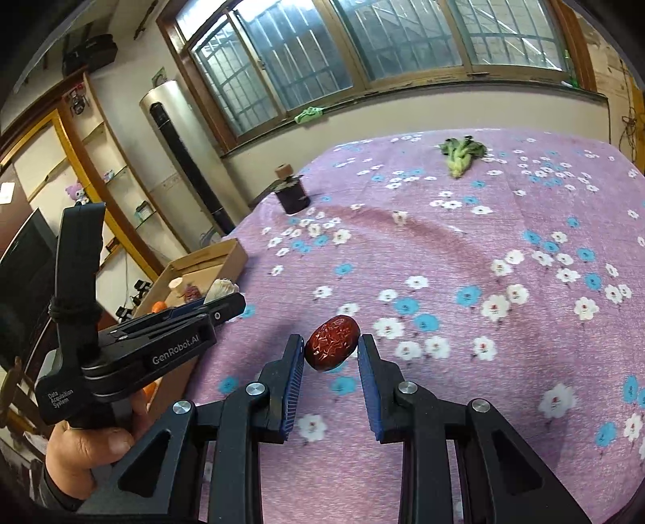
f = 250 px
Suppose the planner mirrors the frame horizontally. Which side, right or left, holds the purple flowered cloth at column 498, row 282?
Left
For the shortest reach from an image edge to the purple flowered cloth at column 498, row 282, should the arm enter from the left or right edge?
Right
